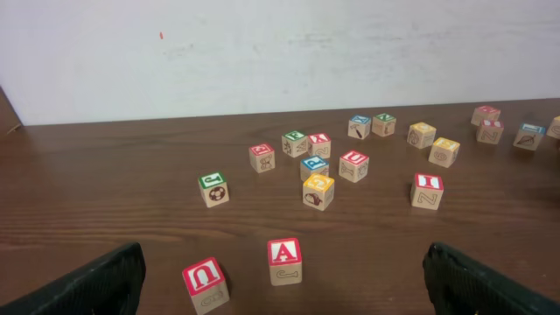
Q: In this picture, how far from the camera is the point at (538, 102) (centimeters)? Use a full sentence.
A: The depth of the point at (538, 102) is 60.4 centimeters.
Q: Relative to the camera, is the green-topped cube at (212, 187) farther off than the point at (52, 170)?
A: no
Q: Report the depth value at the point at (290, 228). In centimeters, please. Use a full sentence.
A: Measured from the camera, the point at (290, 228) is 33.1 centimeters away.
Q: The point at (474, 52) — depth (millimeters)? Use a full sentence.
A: The camera sees the point at (474, 52) at a depth of 572 millimeters.
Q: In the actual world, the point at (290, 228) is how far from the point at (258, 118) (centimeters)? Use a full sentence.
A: As the crow flies, the point at (290, 228) to the point at (258, 118) is 31.8 centimeters.
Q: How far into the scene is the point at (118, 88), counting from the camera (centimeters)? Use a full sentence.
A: From where the picture was taken, the point at (118, 88) is about 58.7 centimeters away.
